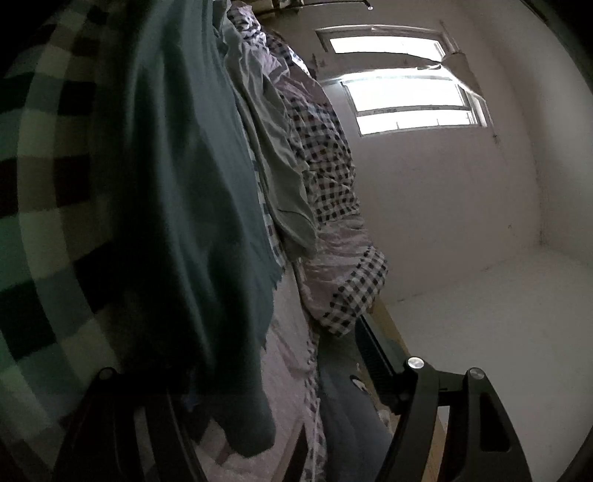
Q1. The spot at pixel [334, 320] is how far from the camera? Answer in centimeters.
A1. The spot at pixel [334, 320] sits about 73.2 cm away.

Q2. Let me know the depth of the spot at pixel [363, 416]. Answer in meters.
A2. Around 0.430 m.

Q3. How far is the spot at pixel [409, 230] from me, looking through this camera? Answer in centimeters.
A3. The camera is 134.6 cm from the spot at pixel [409, 230].

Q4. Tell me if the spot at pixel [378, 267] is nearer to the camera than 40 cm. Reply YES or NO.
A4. NO

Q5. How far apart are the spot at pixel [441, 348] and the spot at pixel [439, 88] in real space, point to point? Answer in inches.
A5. Roughly 72.5 in in a straight line.

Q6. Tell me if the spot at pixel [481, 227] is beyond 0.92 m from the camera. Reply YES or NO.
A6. YES

